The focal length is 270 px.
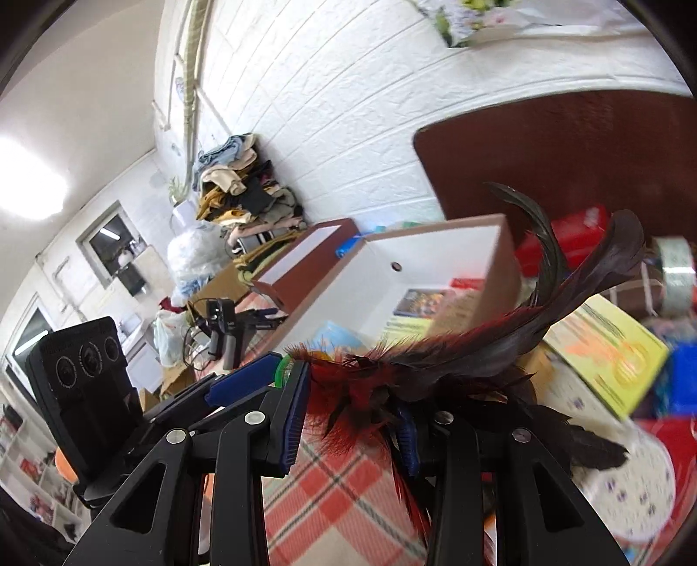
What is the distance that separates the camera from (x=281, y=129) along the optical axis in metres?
0.612

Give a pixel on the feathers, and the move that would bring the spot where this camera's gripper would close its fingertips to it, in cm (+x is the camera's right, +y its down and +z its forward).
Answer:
(435, 362), offset (3.1, -1.3, -3.6)

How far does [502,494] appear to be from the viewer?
0.166 feet

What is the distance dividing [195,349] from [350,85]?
0.887m

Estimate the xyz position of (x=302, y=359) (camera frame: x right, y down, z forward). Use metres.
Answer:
(-0.020, 0.027, 0.116)

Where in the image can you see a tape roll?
(675, 266)

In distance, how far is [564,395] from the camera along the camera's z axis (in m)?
0.159

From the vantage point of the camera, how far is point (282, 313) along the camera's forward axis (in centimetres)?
70.9

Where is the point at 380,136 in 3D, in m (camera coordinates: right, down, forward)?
(0.063, -0.313, 0.452)

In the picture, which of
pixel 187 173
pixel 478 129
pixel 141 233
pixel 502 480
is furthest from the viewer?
pixel 141 233

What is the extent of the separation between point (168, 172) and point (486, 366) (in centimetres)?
241.8

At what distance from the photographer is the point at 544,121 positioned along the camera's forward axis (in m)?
0.220

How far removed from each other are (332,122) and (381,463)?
2.036 ft

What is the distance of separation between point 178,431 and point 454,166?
47.0 centimetres

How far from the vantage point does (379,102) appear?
39.2cm

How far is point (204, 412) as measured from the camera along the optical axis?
0.158 m

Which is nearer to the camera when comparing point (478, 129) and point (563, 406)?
point (563, 406)

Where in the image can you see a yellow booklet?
[609,353]

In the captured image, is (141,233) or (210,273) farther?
(141,233)

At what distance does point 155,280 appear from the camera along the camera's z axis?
1.782 m
